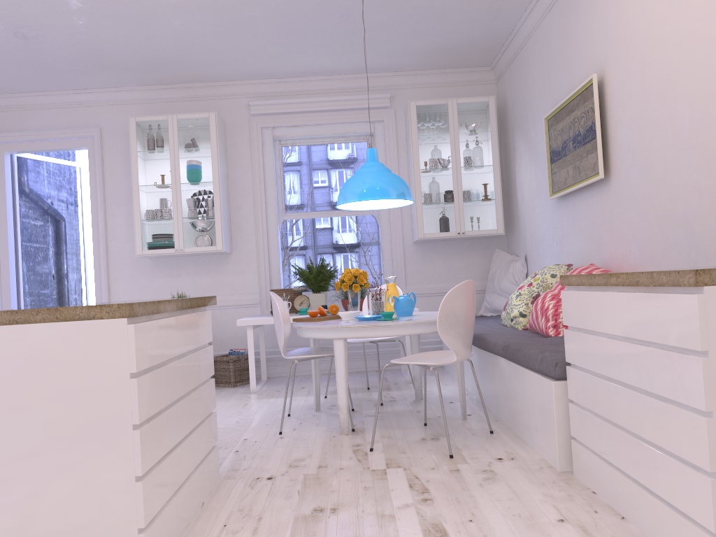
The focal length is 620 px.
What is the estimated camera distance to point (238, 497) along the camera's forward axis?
258 centimetres

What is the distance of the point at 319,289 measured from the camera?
558 cm

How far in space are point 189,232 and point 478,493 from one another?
160 inches

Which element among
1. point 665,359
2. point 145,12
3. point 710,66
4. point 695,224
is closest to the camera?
point 665,359

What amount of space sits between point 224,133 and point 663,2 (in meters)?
4.18

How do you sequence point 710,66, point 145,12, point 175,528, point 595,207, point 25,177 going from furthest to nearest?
point 25,177, point 145,12, point 595,207, point 710,66, point 175,528

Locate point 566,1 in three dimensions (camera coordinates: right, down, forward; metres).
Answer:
(1.42, -1.83, 4.24)

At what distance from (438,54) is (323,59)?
106 cm

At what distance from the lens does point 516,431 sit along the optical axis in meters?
3.34

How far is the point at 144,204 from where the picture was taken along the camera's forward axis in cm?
576

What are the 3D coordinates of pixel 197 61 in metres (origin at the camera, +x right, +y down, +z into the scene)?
(-1.44, -1.85, 5.56)

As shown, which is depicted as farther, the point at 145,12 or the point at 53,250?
the point at 53,250

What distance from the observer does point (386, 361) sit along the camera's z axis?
6.13m

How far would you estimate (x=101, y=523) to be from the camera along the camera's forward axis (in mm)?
1861

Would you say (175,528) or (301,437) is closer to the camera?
(175,528)

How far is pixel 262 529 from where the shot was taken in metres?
2.22

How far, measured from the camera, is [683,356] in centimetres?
169

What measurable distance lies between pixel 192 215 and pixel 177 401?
3.67m

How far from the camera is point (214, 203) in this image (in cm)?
576

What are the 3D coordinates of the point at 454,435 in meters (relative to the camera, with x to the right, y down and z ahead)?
(0.53, 0.91, 3.37)

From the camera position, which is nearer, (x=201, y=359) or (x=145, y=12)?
(x=201, y=359)

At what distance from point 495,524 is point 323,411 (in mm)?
2219

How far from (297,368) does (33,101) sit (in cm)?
373
